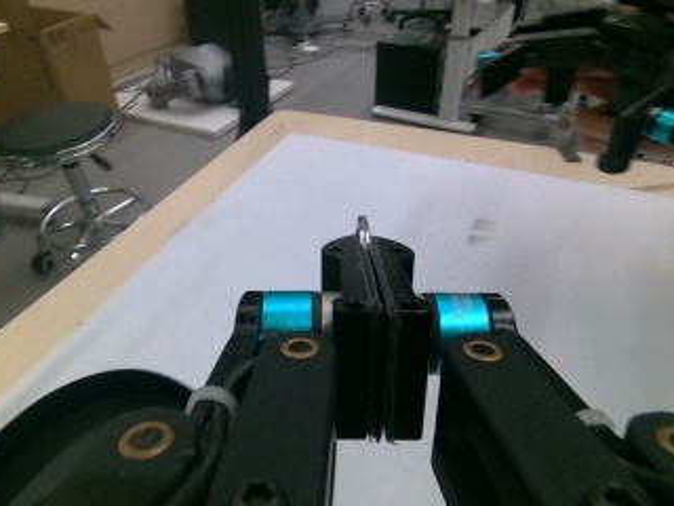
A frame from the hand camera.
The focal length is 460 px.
The depth of the surface at 502,81 is 0.306 metres.
The surface at 140,367 sits 0.349 metres from the camera.
The camera is separated from the surface at 62,332 by 0.394 metres.
From the lens, the surface at 533,178 is about 0.561 metres away.
From the surface at 13,313 to the surface at 533,178 it is 1.406 metres.
Checking the surface at 13,313 against the surface at 51,171, the farther from the camera turns out to be the surface at 51,171.
Measured from the camera, the surface at 108,39 is 2.661 metres away.
The segment joining the surface at 140,367 and the surface at 62,332 has a length of 0.103 metres.
